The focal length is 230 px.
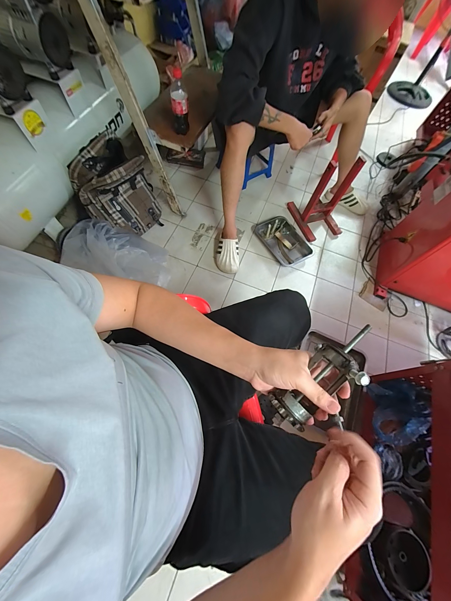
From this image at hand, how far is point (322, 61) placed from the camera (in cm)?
83.9

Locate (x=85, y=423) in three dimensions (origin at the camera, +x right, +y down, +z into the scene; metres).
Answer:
(-0.127, 0.111, 0.210)

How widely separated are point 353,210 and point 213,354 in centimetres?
143.4

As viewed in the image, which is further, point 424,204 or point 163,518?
point 424,204

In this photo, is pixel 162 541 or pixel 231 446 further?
pixel 231 446

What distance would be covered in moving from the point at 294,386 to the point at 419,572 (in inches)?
34.31

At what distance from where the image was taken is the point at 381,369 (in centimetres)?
101.0

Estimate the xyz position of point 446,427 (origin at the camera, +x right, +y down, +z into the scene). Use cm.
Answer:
(58.2, 33.6, 61.2)

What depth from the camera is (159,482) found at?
0.289 meters

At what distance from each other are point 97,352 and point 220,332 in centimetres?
15.5

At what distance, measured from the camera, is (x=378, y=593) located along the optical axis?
2.114ft

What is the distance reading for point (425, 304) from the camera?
1.171m

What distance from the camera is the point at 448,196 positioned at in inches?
36.36

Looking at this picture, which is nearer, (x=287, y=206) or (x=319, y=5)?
(x=319, y=5)

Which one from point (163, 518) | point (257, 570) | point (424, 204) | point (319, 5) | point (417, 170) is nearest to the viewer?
point (257, 570)

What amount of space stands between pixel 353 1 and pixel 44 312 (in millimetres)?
1193

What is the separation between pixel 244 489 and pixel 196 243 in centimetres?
103.5

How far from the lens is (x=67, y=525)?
18.0 cm

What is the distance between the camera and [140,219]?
1.093 m

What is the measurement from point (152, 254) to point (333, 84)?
3.414 ft

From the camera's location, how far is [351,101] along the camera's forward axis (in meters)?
0.962

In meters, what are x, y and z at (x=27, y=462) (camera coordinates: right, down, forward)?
(-0.149, 0.122, 0.174)

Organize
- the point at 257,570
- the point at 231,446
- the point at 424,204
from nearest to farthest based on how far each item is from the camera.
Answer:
the point at 257,570 < the point at 231,446 < the point at 424,204
